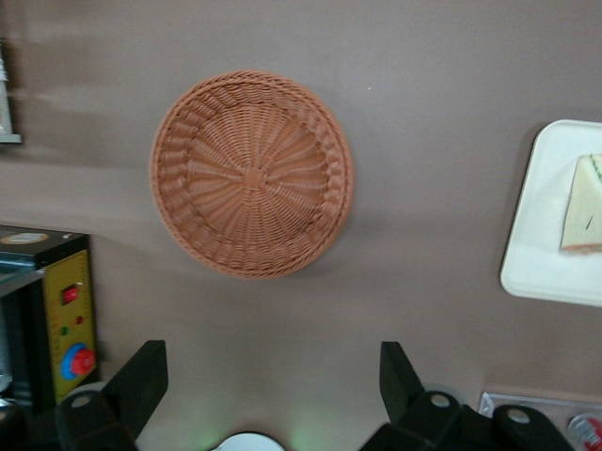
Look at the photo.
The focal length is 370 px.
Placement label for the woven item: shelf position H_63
Is point (481, 264) in excess of 100 centimeters from the lens?

no

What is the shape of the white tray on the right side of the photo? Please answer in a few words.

Rectangular with rounded corners

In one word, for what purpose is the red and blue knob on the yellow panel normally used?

Controlling

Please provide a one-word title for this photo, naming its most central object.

Basket

Tell me how far into the scene point (356, 239) sits, measured from the camera. Answer in centimeters.

57.9 centimeters from the camera.

What's the depth of the basket at (253, 174) in this frame? Answer in centimeters.

I'd estimate 55.7 centimeters.

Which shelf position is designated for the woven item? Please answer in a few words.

Shelf position H_63

